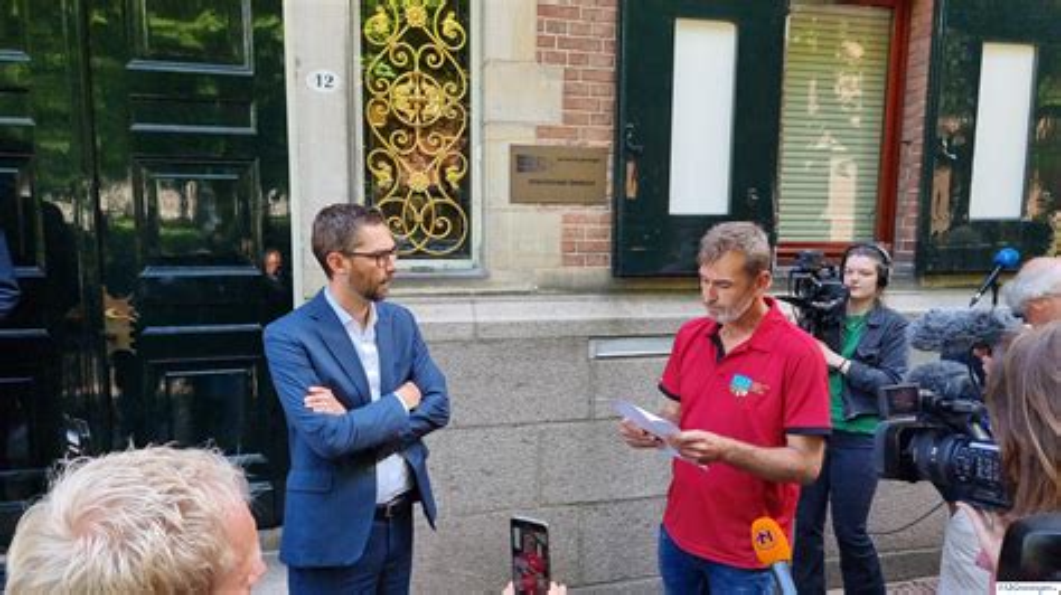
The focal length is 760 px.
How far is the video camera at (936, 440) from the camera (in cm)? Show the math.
Endpoints: (878, 447), (998, 448)
Physical size ≈ 24.8 cm
Apparent size = sqrt((998 - 878)^2 + (448 - 447)^2) = 120 px
Distance = focal length * physical size / apparent size = 760 * 24.8 / 120 = 157.1 cm
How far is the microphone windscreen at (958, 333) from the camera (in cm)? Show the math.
Endpoints: (909, 331), (1018, 326)
Physical size ≈ 32.0 cm
Apparent size = sqrt((1018 - 909)^2 + (331 - 326)^2) = 109 px
Distance = focal length * physical size / apparent size = 760 * 32.0 / 109 = 223.1 cm
